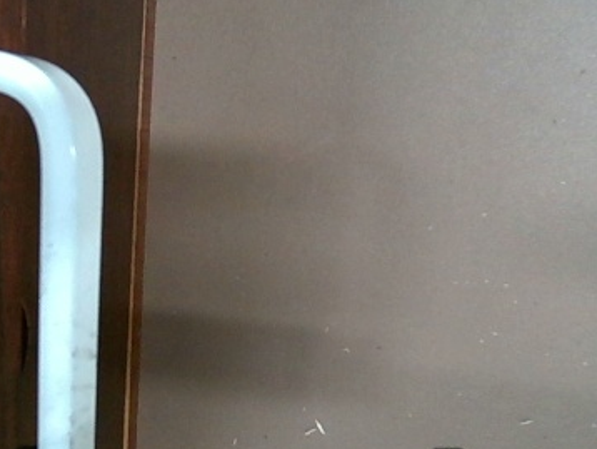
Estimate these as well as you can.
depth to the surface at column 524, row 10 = 0.244m.
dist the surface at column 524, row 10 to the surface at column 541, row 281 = 0.104m.
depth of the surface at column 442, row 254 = 0.264m.
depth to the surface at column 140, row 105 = 0.265m.
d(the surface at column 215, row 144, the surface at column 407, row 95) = 0.080m.
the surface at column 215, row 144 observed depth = 0.270m.
